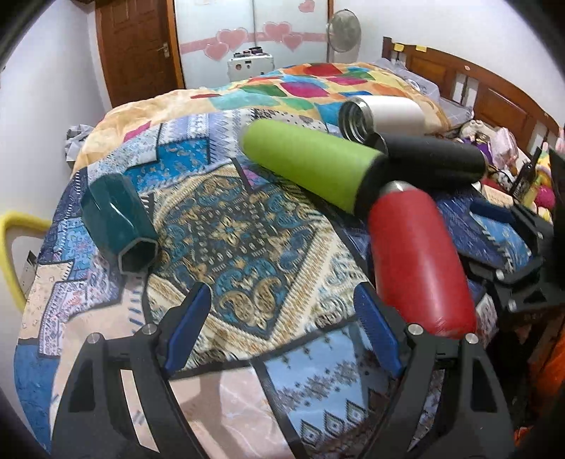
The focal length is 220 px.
The z-distance from the camera to the green cup seen at [311, 162] is 190 millimeters.
Seen from the camera, of the red flask seen at [417, 261] and pixel [451, 293] the further one is the red flask seen at [417, 261].
Pixel [235, 151] lies at roughly 440 millimeters from the camera.
Checking the dark teal hexagonal cup seen at [120, 219] against the white cup seen at [385, 113], the one with less depth is the dark teal hexagonal cup.
Measured from the camera, the black flask seen at [438, 159] is 193 millimeters away.
Of pixel [223, 244] and pixel [328, 321], the one farther from the camera is pixel [223, 244].
Looking through the camera, pixel [311, 216] is about 200 millimeters away.
